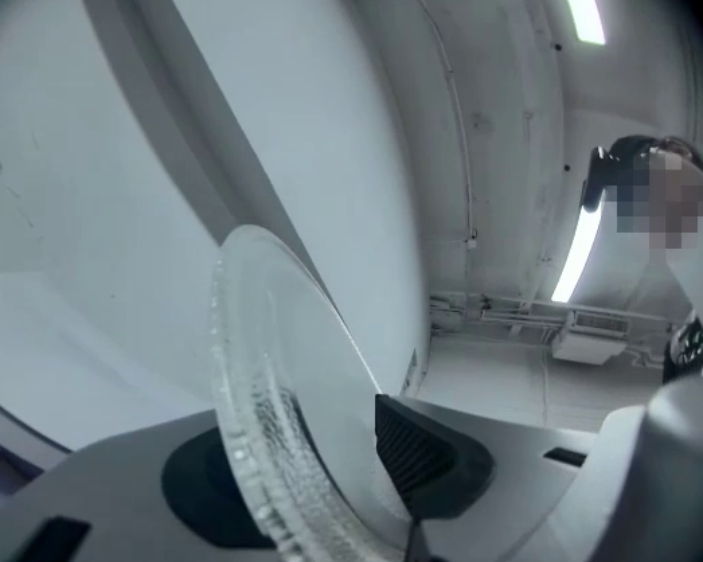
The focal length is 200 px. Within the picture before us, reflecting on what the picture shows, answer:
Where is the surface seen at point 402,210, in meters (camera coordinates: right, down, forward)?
(0.380, -0.524, 1.471)

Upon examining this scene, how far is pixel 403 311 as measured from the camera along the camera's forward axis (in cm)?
162.3

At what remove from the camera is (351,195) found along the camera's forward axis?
0.85m

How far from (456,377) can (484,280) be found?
4.491 feet

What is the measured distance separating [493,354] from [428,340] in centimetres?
101.5

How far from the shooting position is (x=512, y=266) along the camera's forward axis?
6.895 feet

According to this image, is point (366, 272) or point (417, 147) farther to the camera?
point (417, 147)

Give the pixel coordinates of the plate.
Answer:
(286,429)

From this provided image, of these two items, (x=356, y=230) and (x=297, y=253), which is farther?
(x=356, y=230)

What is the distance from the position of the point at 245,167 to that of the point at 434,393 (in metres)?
3.05

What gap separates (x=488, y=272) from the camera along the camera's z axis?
7.511 feet

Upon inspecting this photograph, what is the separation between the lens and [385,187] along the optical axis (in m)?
1.17

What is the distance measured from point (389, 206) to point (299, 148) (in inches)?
30.42

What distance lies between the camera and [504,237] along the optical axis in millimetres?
1956

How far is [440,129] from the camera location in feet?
4.77

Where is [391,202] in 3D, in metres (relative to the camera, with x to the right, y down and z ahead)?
(0.263, -0.508, 1.278)

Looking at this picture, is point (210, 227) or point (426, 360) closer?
point (210, 227)

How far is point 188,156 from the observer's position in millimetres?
419
